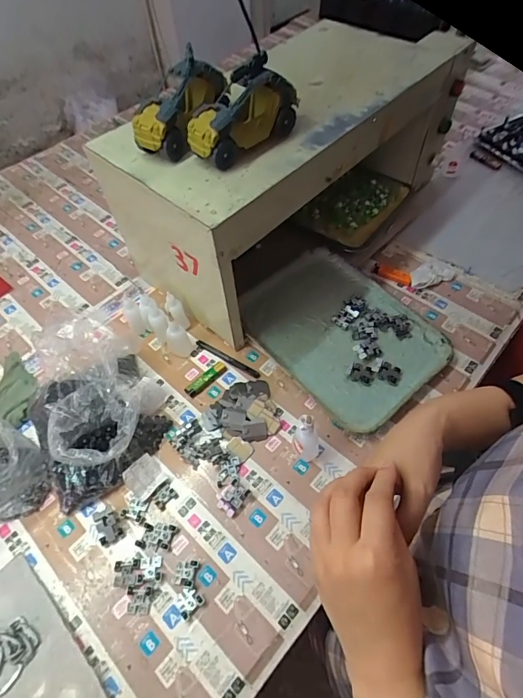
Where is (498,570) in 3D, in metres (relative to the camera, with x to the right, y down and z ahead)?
(0.132, 0.123, 0.220)

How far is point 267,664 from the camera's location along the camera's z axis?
46.0cm

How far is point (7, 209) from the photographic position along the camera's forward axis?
3.061ft

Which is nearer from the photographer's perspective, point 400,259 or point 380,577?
point 380,577

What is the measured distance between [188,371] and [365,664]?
1.664ft

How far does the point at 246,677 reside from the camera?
0.454 metres

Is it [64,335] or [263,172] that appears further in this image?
[64,335]

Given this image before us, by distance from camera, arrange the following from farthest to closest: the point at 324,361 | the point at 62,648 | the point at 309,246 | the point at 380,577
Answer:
the point at 309,246 > the point at 324,361 > the point at 62,648 > the point at 380,577

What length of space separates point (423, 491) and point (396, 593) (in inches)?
3.03

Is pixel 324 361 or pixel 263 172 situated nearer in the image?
pixel 263 172

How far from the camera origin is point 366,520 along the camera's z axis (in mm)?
262

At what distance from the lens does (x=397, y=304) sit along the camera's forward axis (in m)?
0.725

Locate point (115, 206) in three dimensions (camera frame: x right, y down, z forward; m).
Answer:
(-0.279, -0.273, 0.756)

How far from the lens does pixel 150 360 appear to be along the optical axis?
0.703 meters

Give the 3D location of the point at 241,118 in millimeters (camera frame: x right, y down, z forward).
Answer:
(-26, -300, 516)

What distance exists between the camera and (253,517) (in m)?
0.550

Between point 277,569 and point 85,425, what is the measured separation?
0.339 meters

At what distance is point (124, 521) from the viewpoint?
21.52 inches

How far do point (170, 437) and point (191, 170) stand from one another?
1.296 ft

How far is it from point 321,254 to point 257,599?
1.933 feet

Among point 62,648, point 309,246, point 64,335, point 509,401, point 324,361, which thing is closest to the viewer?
point 509,401

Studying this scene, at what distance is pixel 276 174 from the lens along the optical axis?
1.712ft

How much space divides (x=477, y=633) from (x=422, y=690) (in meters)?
0.058
